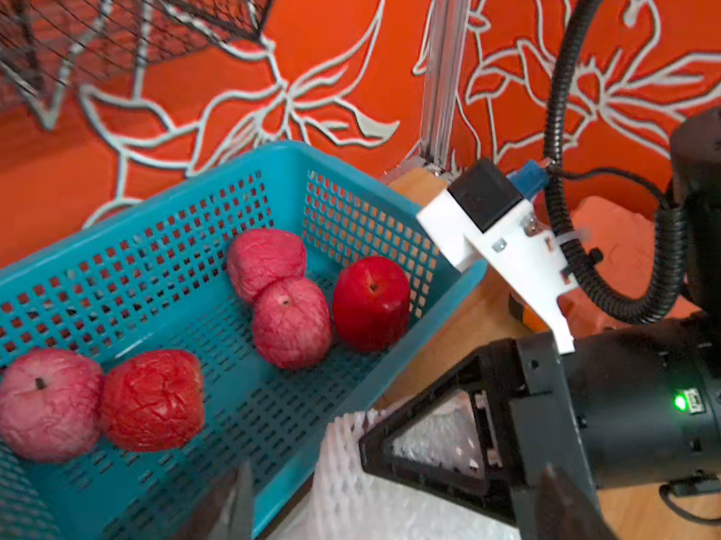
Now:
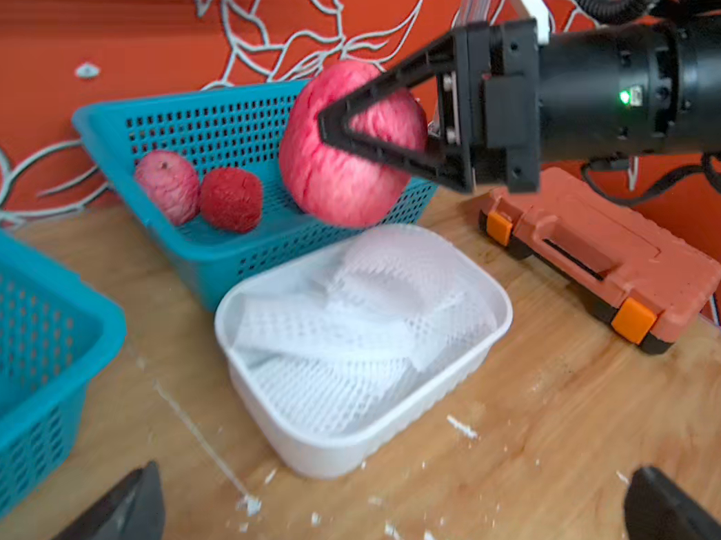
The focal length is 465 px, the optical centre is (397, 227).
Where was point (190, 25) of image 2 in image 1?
[36, 146]
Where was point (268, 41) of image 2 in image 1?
[173, 125]
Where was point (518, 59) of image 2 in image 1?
moved
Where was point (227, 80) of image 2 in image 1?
[124, 197]
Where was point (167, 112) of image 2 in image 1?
[33, 286]
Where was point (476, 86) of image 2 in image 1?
moved
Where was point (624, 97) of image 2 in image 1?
moved
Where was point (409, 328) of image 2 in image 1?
out of view
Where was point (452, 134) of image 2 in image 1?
moved
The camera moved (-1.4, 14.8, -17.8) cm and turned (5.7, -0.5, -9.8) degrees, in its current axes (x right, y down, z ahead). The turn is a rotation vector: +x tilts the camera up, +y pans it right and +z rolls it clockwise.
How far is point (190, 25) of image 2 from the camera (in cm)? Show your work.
Same point in image 1: (36, 146)
Lens distortion: small, but non-square pixels can throw off triangulation
Depth ≈ 52.1 cm
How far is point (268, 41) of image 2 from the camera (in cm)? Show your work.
Same point in image 1: (173, 125)
Lens distortion: small, but non-square pixels can throw off triangulation
Depth ≈ 59.3 cm
